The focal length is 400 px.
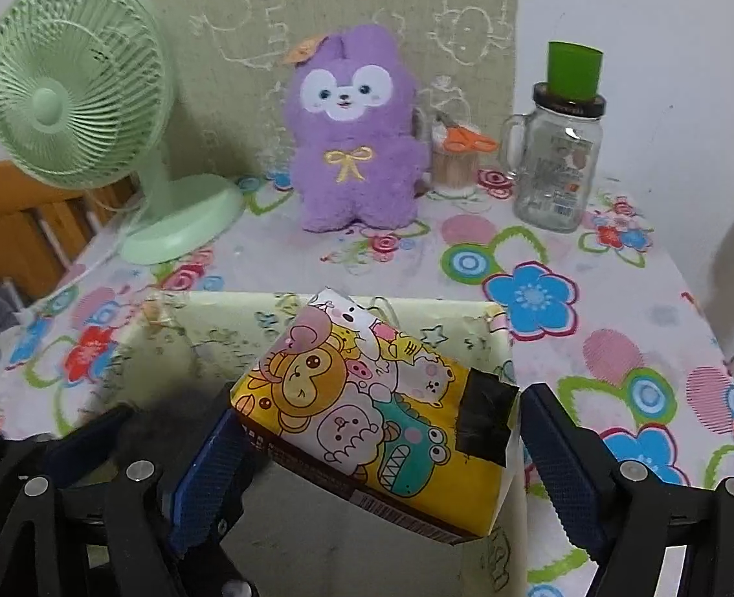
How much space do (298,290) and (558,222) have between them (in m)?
0.261

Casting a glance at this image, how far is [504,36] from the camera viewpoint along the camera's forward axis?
0.359 meters

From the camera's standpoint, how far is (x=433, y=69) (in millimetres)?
399

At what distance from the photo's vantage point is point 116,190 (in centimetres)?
50.4

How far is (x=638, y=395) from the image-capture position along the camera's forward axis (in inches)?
9.22

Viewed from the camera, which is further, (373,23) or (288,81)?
(288,81)

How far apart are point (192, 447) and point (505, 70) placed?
472mm

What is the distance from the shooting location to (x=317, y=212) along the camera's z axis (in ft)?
1.270

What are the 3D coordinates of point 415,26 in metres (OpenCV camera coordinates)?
(0.051, -0.300, 0.366)

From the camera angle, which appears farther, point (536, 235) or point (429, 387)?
point (536, 235)

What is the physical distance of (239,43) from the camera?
390 mm

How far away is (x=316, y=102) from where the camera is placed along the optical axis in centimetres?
35.4

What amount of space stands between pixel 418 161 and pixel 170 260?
0.284 metres

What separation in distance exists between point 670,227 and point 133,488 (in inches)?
27.47

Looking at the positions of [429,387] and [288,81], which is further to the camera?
[288,81]

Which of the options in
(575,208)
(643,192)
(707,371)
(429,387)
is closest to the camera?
(429,387)

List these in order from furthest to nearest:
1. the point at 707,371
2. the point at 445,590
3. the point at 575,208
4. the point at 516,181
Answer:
the point at 516,181 > the point at 575,208 > the point at 707,371 > the point at 445,590

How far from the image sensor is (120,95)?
24.6cm

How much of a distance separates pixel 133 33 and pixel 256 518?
13.88 inches

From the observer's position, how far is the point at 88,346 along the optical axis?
0.316 metres

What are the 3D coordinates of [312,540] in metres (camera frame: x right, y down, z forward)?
(-0.032, 0.137, 0.194)

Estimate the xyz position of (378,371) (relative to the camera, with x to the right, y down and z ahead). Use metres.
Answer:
(0.003, 0.019, 0.106)

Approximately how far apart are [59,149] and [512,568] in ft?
1.365
